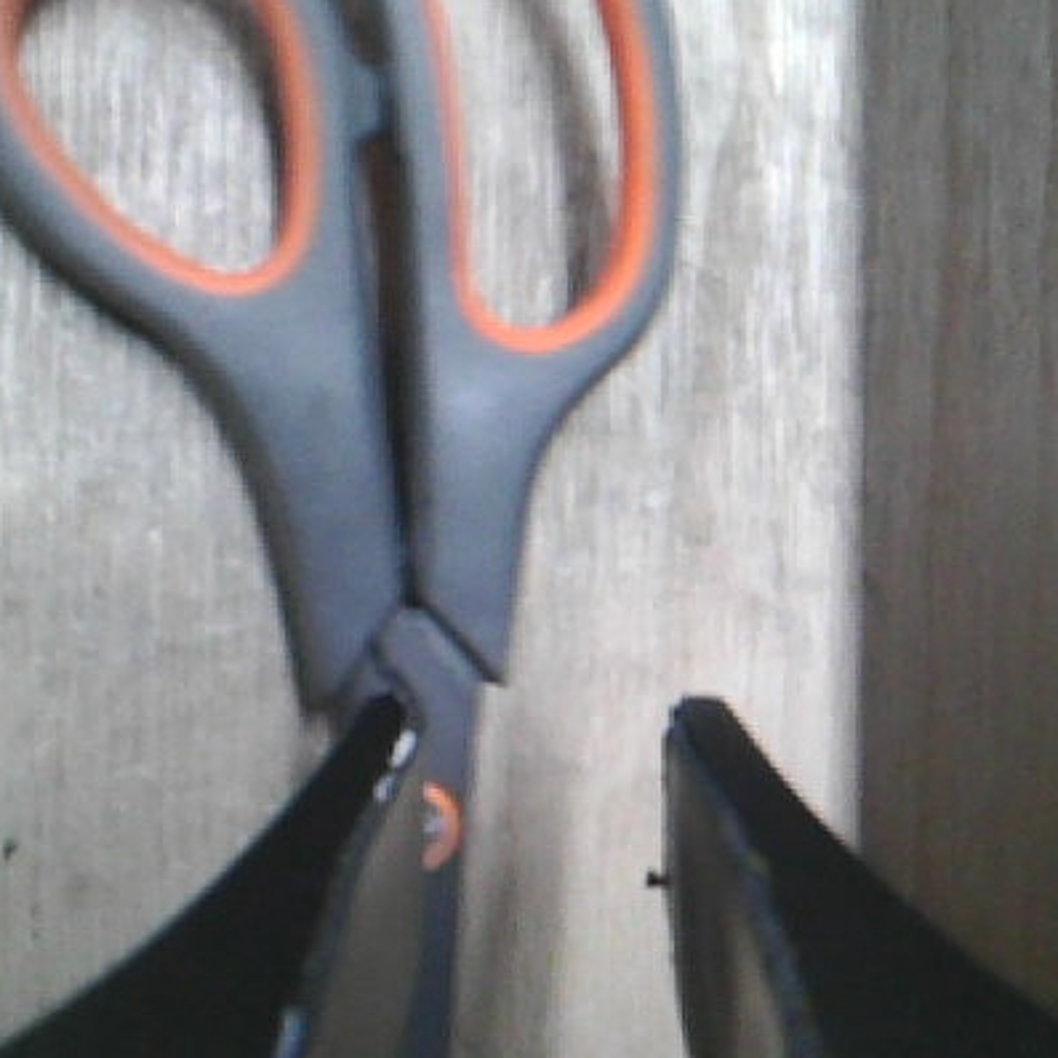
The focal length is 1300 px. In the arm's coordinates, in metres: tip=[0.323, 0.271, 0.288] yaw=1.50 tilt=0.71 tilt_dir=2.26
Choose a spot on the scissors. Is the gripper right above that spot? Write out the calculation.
Scissors: pixel (387, 414)
Spot straight below the gripper: (584, 787)
Offset right in the image ≈ -0.001 m
Offset up in the image ≈ 0.038 m
Image right, in the arm's axes = (cos(yaw), sin(yaw)) = (cos(1.50), sin(1.50)) = (0.071, 0.997)
Image up, in the arm's axes = (-sin(yaw), cos(yaw)) = (-0.997, 0.071)
Move = offset right × image right + offset up × image up = -0.001 × (0.071, 0.997) + 0.038 × (-0.997, 0.071) = (-0.038, 0.002) m
Goal = tip + move = (0.323, 0.271) + (-0.038, 0.002) = (0.285, 0.273) m
Distance to move = √((-0.038)² + 0.002²) = 0.038 m
Lined up (within 0.02 m)? 0.038 ≥ 0.02, so no
